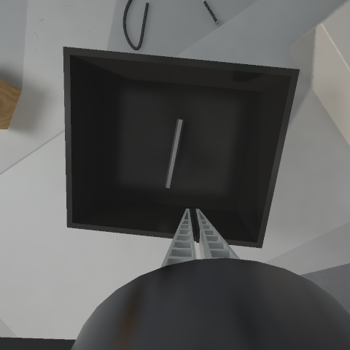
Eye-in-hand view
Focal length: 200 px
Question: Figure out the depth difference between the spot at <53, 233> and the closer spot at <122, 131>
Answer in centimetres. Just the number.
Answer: 3.6

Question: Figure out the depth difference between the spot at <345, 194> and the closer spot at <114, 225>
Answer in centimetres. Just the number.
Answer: 5.6

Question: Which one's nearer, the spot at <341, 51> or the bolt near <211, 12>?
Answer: spot at <341, 51>

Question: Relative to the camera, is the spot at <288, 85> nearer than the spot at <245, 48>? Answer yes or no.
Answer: Yes.

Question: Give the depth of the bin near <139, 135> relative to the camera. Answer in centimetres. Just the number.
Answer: 23.5

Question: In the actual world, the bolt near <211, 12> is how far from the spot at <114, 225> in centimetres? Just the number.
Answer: 23.2

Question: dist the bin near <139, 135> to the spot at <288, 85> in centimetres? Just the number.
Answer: 15.2

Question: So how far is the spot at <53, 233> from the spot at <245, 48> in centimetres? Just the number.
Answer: 32.2

